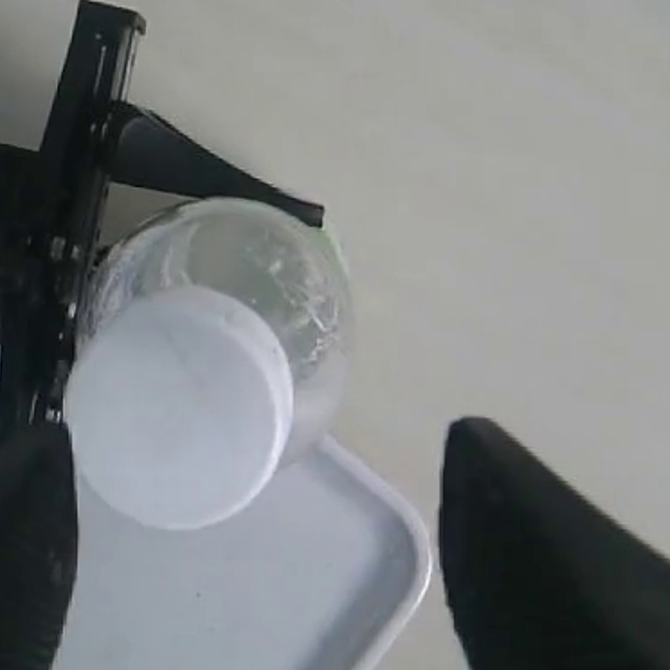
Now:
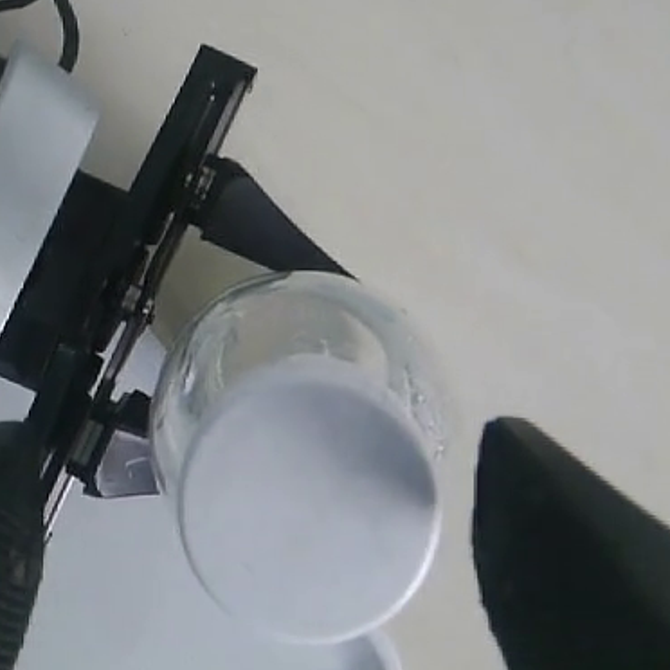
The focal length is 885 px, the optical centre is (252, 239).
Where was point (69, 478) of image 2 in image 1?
[53, 412]
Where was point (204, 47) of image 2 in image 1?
[83, 2]
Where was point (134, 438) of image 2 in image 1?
hidden
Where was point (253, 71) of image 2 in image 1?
[134, 14]
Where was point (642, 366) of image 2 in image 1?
[596, 223]
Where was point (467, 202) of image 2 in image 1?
[399, 103]
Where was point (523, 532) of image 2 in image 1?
on the gripper
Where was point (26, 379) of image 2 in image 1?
out of view
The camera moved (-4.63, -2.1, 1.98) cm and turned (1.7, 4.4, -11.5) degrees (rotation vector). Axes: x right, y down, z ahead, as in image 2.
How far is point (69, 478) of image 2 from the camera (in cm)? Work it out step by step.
Same point in image 1: (53, 412)
Lens distortion: small
With the camera's turn undone = (53, 412) rotated by (-1.7, -4.4, 11.5) degrees = (-55, 392)
Disparity in x = -55 − 69 = -124 px
Pixels from centre = -55 − 252 = -307 px
Depth = (focal length × move right − pixels from centre × move ahead) / disparity = (885 × (-4.63) − (-307) × 1.98) / (-124) = (-4097.55 − (-607.86)) / (-124) = -3489.69 / (-124) = 28.1 cm
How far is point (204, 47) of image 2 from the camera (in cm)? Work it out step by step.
Same point in image 1: (83, 2)
Lens distortion: small
With the camera's turn undone = (83, 2) rotated by (-1.7, -4.4, 11.5) degrees = (62, -10)
Disparity in x = 62 − 204 = -142 px
Pixels from centre = 62 − 252 = -190 px
Depth = (focal length × move right − pixels from centre × move ahead) / disparity = (885 × (-4.63) − (-190) × 1.98) / (-142) = (-4097.55 − (-376.2)) / (-142) = -3721.35 / (-142) = 26.2 cm
